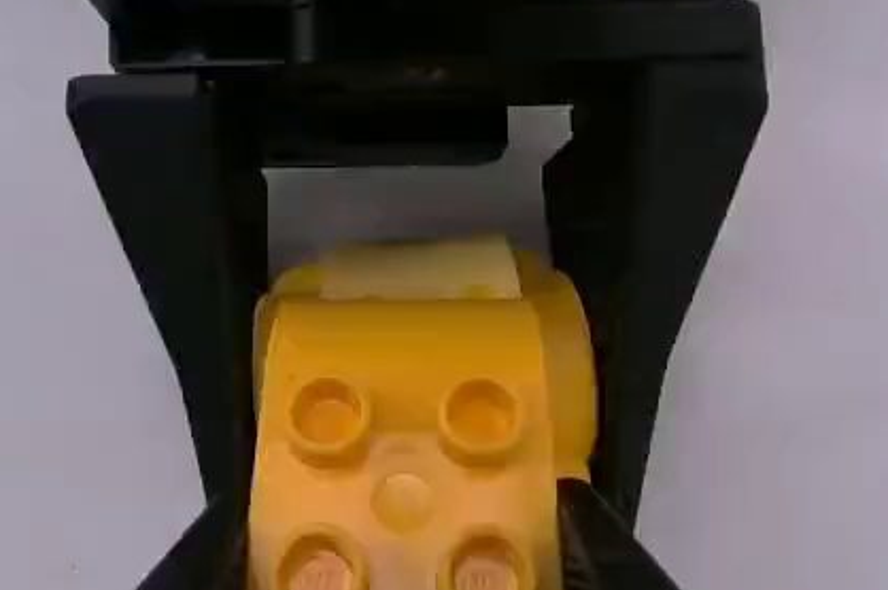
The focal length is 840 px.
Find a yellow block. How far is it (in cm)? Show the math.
Pixel: (425, 370)
Edges: (256, 474), (553, 496)
Span in the image = √((553 - 256)² + (496 - 474)²) = 298 px
Physical span ≈ 3.2 cm
Depth = focal length · physical span / span in the image = 840 · 3.2 / 298 = 9.0 cm
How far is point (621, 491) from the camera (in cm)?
13.4
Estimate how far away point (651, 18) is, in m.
0.117
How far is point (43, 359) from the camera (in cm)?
17.0
